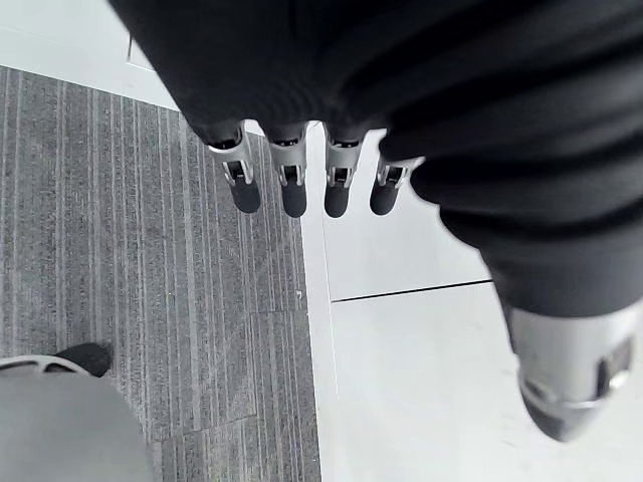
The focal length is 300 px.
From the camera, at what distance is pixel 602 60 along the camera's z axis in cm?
4.4

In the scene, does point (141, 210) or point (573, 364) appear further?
point (141, 210)

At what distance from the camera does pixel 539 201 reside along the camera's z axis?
0.192 ft

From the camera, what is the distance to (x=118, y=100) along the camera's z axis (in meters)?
0.610

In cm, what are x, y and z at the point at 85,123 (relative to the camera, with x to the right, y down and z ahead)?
(-46.8, -23.7, 57.6)

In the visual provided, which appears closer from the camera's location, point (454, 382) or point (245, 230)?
point (454, 382)

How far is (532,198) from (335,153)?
0.300 feet

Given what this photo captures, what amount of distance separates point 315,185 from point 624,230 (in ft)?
2.482

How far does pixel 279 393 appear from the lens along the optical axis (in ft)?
2.350

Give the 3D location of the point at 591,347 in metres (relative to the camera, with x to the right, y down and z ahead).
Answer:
(0.067, 0.026, 0.078)

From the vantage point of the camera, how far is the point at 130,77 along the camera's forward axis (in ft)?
1.822

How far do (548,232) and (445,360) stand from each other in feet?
1.547

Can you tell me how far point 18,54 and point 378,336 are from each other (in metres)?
0.790

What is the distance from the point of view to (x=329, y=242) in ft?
2.414

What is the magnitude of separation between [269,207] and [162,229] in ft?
0.826

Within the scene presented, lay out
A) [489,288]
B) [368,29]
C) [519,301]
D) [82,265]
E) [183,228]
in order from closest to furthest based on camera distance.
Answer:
1. [368,29]
2. [519,301]
3. [489,288]
4. [82,265]
5. [183,228]

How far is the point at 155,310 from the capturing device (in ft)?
1.967

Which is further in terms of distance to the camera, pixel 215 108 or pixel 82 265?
pixel 82 265

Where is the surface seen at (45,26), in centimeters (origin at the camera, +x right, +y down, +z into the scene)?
(-42.3, -32.6, 43.6)

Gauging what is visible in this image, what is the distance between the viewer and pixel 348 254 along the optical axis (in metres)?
0.677

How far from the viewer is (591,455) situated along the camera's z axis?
32.6cm

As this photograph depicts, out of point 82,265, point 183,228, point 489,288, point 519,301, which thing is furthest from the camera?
point 183,228

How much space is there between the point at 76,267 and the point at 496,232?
681mm
